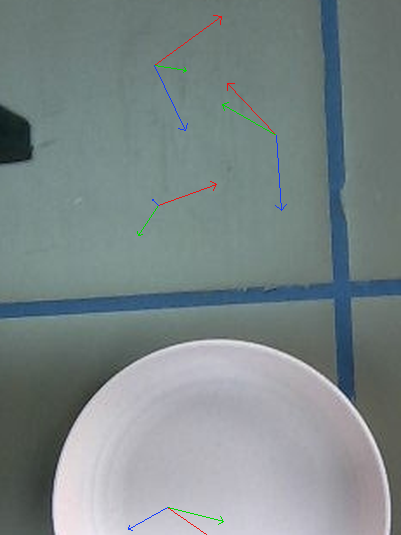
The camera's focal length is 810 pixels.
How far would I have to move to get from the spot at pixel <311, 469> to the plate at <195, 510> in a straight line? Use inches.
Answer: approximately 3 inches
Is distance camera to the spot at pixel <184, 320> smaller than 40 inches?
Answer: yes
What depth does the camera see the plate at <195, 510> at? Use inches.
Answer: approximately 19 inches
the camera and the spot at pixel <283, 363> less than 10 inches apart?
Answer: no
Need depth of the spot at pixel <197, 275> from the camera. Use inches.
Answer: approximately 19 inches
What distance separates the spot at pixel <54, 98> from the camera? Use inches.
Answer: approximately 20 inches
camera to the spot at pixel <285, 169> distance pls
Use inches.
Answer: approximately 19 inches
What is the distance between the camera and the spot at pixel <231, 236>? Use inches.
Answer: approximately 19 inches
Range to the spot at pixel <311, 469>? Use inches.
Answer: approximately 18 inches
